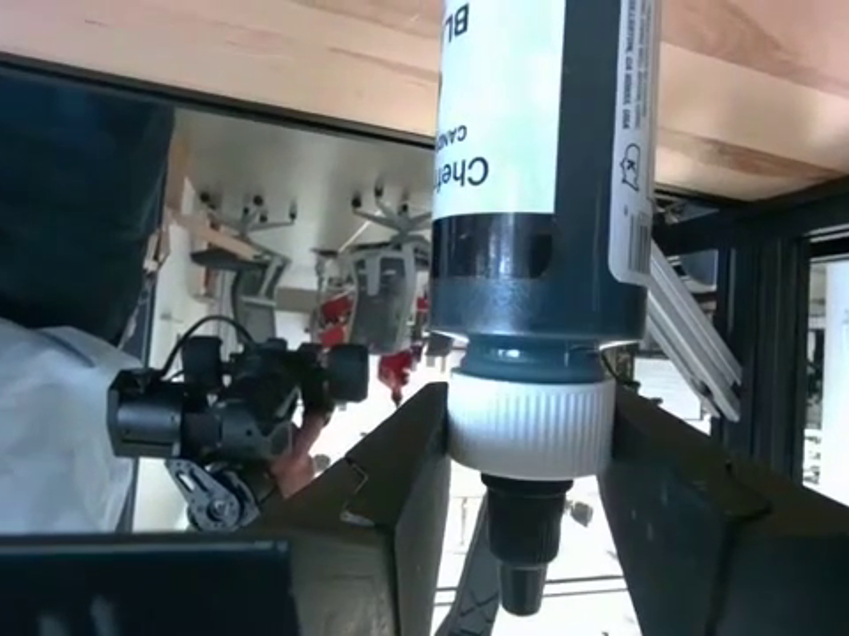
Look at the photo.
How much length does the white cap @ (529, 430) have? Use meters.
0.025

Would you mind estimating how wide the white cap @ (529, 430) is? Use meters.
0.014

Give me the depth of the white cap @ (529, 430). Use meters.
0.086

